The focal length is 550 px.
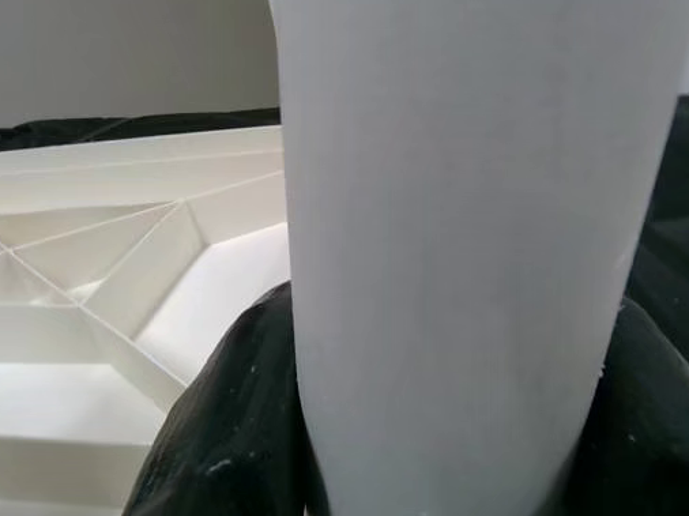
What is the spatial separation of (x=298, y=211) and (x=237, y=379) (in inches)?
0.81

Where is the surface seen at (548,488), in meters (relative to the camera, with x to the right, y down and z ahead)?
(0.023, 0.025, 0.061)

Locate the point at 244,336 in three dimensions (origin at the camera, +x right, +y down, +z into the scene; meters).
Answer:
(-0.012, 0.009, 0.068)

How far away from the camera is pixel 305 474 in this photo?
0.07m

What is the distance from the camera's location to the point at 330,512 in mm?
65

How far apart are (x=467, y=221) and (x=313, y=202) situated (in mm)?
15

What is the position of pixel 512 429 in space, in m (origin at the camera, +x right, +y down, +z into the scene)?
(0.017, 0.017, 0.055)

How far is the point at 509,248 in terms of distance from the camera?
0.05m

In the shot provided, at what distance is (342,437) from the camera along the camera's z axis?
6.1 centimetres

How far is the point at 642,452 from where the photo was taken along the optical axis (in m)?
0.06

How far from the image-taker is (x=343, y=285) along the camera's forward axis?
56mm

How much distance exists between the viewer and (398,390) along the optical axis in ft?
0.18

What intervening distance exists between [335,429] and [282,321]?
0.01 m

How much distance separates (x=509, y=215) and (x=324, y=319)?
22 millimetres

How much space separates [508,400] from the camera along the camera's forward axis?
0.175ft

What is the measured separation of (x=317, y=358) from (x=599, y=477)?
3.3 centimetres

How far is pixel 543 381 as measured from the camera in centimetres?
5.3
